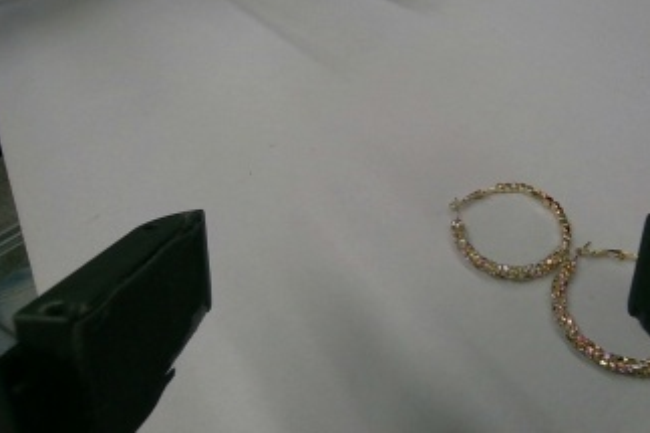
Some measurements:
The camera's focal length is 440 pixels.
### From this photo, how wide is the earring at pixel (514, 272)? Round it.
4 cm

